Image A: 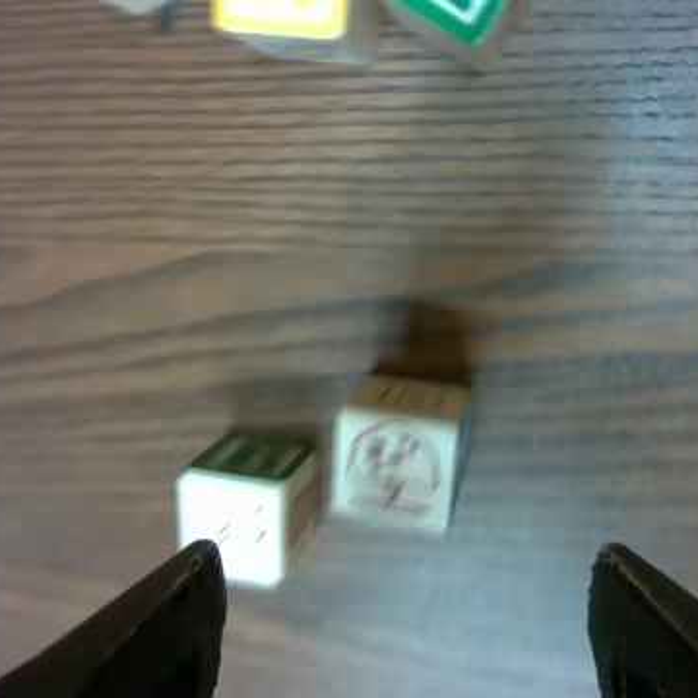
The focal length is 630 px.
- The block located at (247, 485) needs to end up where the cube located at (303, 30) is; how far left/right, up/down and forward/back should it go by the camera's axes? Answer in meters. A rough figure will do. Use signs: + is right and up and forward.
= [0.02, 0.11, -0.03]
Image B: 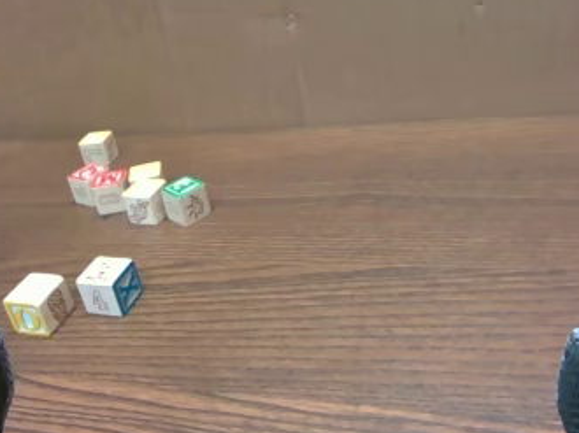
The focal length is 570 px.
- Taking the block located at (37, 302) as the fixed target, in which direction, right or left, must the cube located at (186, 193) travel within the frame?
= left
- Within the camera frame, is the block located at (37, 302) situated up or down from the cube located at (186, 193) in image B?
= down
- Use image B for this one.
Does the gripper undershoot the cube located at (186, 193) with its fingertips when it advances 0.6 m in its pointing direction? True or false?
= false
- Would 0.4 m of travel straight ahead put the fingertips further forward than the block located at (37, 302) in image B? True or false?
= true
